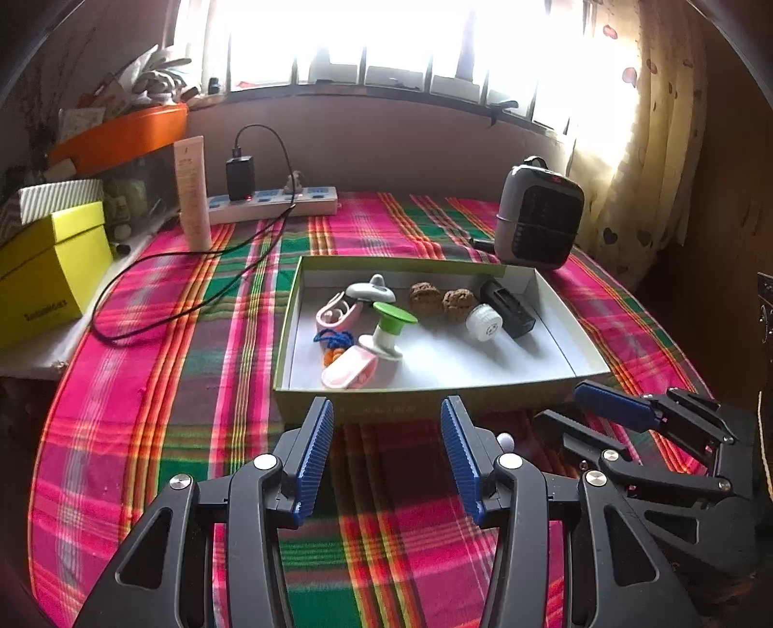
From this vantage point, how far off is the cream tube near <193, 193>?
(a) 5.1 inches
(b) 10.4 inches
b

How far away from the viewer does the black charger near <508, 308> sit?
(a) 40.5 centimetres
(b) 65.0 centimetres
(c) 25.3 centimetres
c

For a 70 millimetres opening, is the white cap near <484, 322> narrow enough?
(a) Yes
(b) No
a

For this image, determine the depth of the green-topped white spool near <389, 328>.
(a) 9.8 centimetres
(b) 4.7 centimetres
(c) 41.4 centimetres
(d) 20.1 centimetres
d

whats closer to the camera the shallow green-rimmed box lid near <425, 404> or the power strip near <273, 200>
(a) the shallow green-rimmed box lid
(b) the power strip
a

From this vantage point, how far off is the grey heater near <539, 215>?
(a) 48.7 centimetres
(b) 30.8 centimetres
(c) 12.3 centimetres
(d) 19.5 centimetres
b

